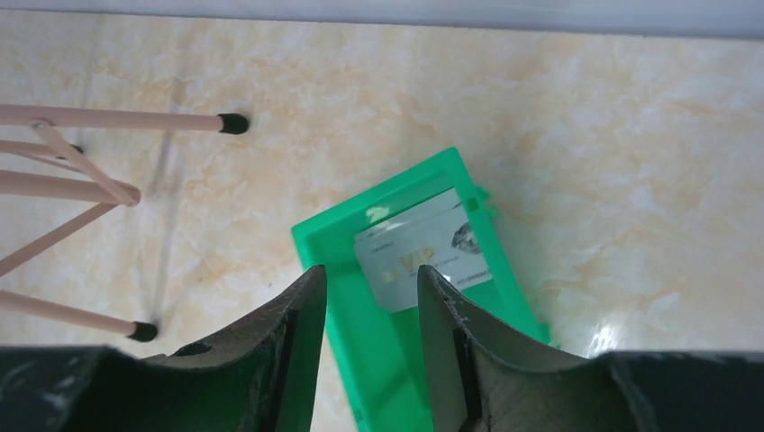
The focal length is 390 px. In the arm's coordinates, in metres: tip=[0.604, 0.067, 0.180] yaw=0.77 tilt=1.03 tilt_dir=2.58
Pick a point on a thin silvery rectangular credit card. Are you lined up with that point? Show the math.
Thin silvery rectangular credit card: at (433, 242)
Where the gripper would land if it went straight down: (451, 268)
Gap right in the image ≈ -0.007 m
Gap up in the image ≈ 0.018 m
Image right, in the arm's axes = (cos(yaw), sin(yaw)) = (cos(0.77), sin(0.77)) = (0.718, 0.696)
Image up, in the arm's axes = (-sin(yaw), cos(yaw)) = (-0.696, 0.718)
Move = gap right × image right + gap up × image up = -0.007 × (0.718, 0.696) + 0.018 × (-0.696, 0.718) = (-0.018, 0.008) m
Target = tip + move = (0.604, 0.067) + (-0.018, 0.008) = (0.586, 0.075) m
Distance to move = √((-0.018)² + 0.008²) = 0.01970 m
Lined up (within 0.02 m)? 0.01970 < 0.02, so yes
